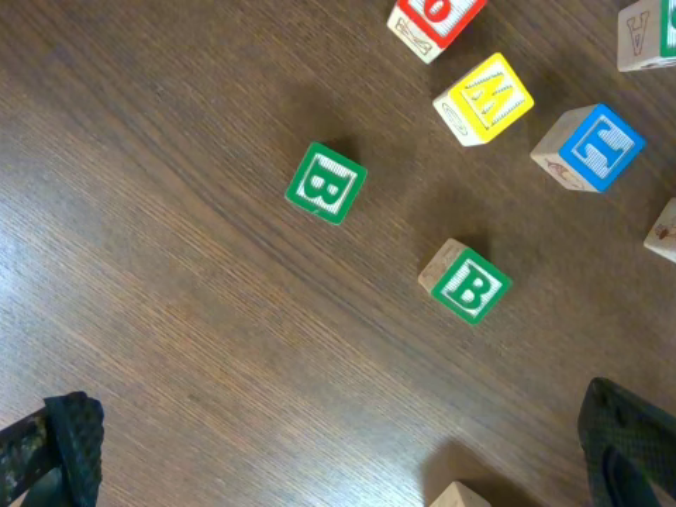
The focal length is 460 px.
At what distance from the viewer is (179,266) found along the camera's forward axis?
0.25 m

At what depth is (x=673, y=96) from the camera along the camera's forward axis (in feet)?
0.80

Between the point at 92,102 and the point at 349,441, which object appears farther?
the point at 349,441

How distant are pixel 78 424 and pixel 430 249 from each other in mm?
201

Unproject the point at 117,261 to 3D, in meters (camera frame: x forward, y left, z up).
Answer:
(0.251, 0.123, -0.004)

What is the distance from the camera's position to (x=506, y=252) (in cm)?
25.6

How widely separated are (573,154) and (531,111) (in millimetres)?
40

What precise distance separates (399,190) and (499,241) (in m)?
0.06

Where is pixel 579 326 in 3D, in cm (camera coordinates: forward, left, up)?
(26.5, -13.9, -4.2)

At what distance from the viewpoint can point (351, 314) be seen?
0.26 meters

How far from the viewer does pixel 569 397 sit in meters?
0.27

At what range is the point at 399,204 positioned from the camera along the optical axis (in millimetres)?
250

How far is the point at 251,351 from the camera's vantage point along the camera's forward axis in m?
0.26

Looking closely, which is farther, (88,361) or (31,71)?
(88,361)

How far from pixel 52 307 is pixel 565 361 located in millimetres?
297

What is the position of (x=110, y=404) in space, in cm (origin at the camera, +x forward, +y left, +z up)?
(26.6, 13.5, -9.0)

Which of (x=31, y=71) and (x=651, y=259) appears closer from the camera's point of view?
(x=31, y=71)

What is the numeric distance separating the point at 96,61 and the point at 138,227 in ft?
0.29

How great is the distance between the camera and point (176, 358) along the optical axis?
0.859 ft

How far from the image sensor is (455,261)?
22.6 centimetres

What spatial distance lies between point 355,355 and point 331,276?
0.160ft
